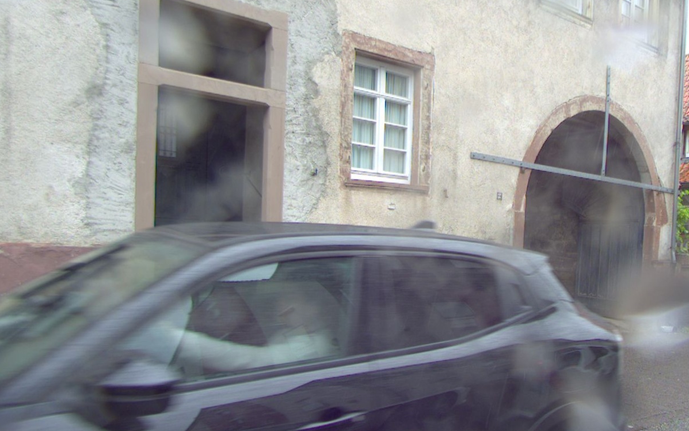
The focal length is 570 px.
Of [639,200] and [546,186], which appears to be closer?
[639,200]

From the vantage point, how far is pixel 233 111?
7966 millimetres

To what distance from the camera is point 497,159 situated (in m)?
8.00

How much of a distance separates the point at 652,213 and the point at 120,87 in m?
9.25

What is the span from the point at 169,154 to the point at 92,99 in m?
2.21

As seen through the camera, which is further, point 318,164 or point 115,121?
point 318,164

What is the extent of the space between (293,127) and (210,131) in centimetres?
186

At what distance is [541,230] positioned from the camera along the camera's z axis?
1266cm

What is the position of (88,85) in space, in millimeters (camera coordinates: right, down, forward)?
(-2228, -1085, 5387)

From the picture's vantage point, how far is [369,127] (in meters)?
7.26

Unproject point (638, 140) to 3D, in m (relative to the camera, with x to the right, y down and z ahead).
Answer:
(5.43, -1.35, 10.05)

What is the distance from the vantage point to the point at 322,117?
6.62 meters

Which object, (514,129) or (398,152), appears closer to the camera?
(398,152)

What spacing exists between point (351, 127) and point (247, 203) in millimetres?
1745

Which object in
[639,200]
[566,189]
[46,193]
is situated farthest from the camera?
[566,189]

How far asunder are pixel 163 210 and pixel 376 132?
287 centimetres

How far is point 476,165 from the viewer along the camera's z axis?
25.8 feet

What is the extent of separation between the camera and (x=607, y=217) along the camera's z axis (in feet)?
36.2

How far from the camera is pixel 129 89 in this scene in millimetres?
5614

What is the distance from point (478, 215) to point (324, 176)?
2483mm

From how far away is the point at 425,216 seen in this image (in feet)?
24.2

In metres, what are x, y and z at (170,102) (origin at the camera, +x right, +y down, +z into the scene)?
(-2.21, -1.37, 7.73)

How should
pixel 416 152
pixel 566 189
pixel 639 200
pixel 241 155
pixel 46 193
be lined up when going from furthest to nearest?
1. pixel 566 189
2. pixel 639 200
3. pixel 241 155
4. pixel 416 152
5. pixel 46 193
